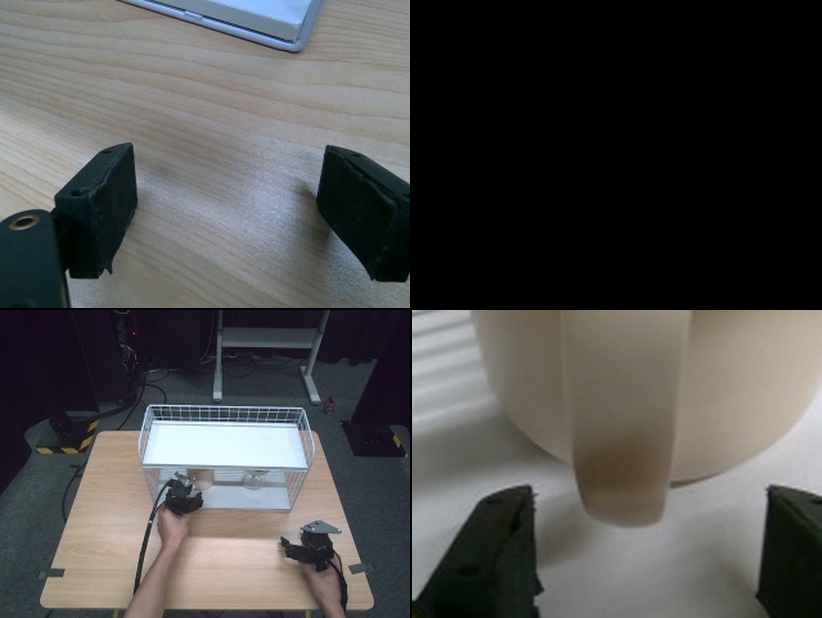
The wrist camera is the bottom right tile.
Input: Determine whether the spot at pixel <513, 333> is located at a distance greater than 6 cm from the camera. (Y/N)
Output: Y.
Input: Which one is more distant from the lens: the spot at pixel <664, 601> or the cream mug at <654, 315>?
Output: spot at pixel <664, 601>
Input: Range to the spot at pixel <484, 477>? Measure in cm. Number only.
Output: 12.8
Input: closer one? the spot at pixel <791, 565> / the spot at pixel <772, 387>
Output: spot at pixel <791, 565>
Input: How far is the spot at pixel <484, 477> located from the cream mug at <654, 315>? Measure in cm. Number only.
Output: 8.4
